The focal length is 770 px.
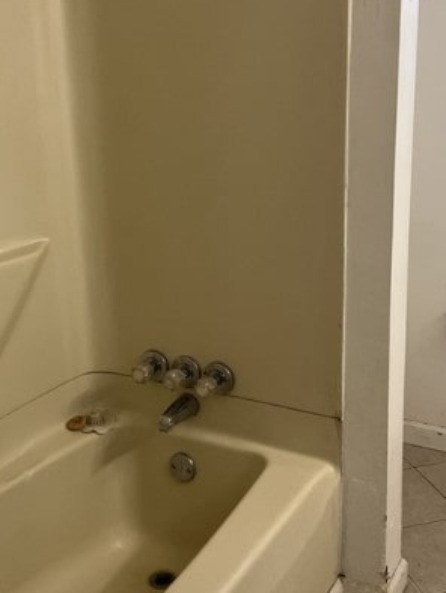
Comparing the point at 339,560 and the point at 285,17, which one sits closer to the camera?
the point at 285,17

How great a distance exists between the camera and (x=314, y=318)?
66.6 inches

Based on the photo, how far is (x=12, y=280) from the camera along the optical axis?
5.58ft

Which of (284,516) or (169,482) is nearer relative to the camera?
(284,516)

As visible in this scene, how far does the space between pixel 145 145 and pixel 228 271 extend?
0.35 meters

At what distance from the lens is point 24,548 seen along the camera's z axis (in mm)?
1755

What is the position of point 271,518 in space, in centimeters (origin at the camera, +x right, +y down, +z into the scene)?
(10, 44, 157)

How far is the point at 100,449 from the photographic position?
189 cm

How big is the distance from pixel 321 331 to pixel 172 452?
49cm

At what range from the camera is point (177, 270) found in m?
1.83

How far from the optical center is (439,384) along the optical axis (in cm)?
251

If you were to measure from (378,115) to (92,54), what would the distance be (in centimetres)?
69

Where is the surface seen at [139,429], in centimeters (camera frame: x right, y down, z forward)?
(-21, 33, 193)

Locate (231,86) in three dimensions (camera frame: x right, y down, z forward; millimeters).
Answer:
(17, -447, 1624)

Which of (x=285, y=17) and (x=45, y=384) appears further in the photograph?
(x=45, y=384)

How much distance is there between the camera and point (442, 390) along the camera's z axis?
251 centimetres

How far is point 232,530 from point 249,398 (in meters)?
0.37

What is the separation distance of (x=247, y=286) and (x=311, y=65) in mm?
505

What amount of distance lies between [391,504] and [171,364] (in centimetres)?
61

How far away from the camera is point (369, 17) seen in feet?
4.79

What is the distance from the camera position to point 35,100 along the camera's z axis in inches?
67.8
